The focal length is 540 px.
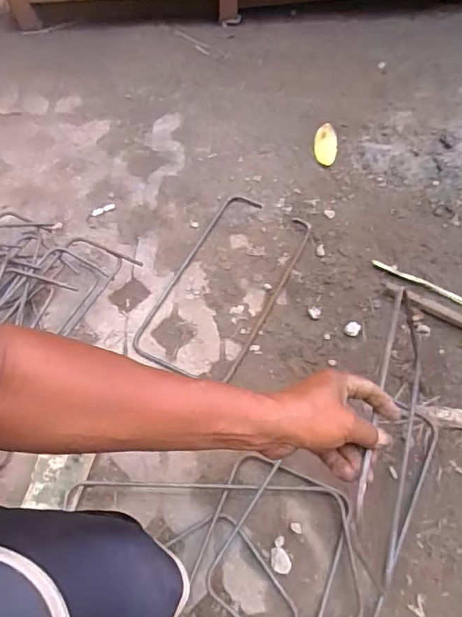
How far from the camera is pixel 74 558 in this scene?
0.414 metres

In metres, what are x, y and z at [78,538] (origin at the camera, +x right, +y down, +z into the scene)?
(-0.124, 0.187, 0.431)

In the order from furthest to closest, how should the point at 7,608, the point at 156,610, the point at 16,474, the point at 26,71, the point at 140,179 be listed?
1. the point at 26,71
2. the point at 140,179
3. the point at 16,474
4. the point at 156,610
5. the point at 7,608

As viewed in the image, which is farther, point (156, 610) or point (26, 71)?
point (26, 71)

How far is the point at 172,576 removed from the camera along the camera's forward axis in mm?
452

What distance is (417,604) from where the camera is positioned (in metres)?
0.621

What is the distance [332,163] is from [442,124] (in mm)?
245

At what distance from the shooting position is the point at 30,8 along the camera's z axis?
1.228 m

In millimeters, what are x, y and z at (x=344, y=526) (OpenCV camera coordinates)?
(142, 272, 670)

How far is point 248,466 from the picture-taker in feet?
2.323

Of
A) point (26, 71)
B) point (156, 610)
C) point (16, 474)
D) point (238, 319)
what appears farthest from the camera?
point (26, 71)

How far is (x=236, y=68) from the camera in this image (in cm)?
118.5

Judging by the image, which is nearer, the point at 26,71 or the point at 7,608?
the point at 7,608

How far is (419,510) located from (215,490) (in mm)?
259

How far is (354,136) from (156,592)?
2.928 feet

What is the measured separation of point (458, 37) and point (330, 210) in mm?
578

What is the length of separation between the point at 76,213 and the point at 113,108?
0.301 metres

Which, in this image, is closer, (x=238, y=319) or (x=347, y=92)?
(x=238, y=319)

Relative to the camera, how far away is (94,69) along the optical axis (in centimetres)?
117.7

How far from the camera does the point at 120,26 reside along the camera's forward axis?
129.1cm

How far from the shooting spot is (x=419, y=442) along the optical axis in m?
0.727

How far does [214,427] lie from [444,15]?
47.46 inches

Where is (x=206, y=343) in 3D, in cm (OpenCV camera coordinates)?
(-3.8, 5.4, 81.5)
